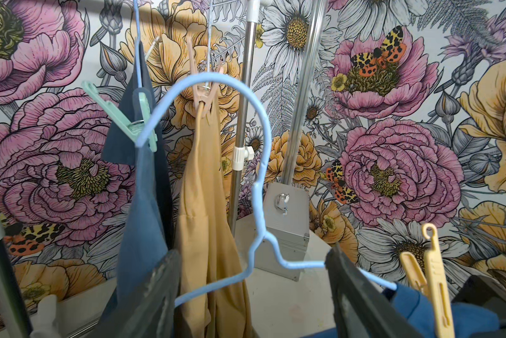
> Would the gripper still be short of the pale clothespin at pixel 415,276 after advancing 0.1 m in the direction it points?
no
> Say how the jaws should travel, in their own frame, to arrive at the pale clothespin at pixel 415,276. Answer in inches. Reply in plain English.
In gripper coordinates, the offset from the fingertips to the pale clothespin at pixel 415,276 is 5.6 in right, 3.8 in down and 2.2 in forward.
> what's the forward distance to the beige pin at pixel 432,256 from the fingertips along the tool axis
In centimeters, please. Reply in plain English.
Along the gripper's pointing direction, the beige pin at pixel 432,256 lies ahead of the fingertips by 5.2 cm.
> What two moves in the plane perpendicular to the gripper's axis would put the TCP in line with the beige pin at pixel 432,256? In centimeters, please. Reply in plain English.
The in-plane displacement from the gripper axis to the beige pin at pixel 432,256 amounts to 14.3 cm right and 6.8 cm down.
